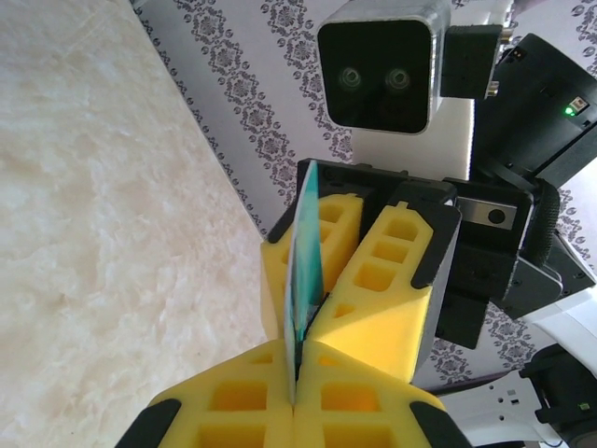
Does the camera see the spot at (251, 43) from a shorter distance than the spot at (47, 189)?
=> Nope
Determine whether the spot at (94, 387) is located at a distance greater than 76 centimetres from the camera.
=> Nope
Checking: how far is the spot at (105, 304) from my camera right now? Give it in centimetres. No need to be exact. Spell it out.
=> Thirty-six centimetres
What's the depth to the spot at (17, 26)? Give it in centimetres. No need to be exact. Spell it out.
=> Thirty-nine centimetres
Please determine how far apart the spot at (47, 189) and the spot at (251, 43) are. Give it in centimetres. No need to be exact. Spell it out.
=> Forty-four centimetres
How far back from the lens is the spot at (279, 308)? Give it in centimetres. No need to be exact. Spell it out.
=> Eleven centimetres
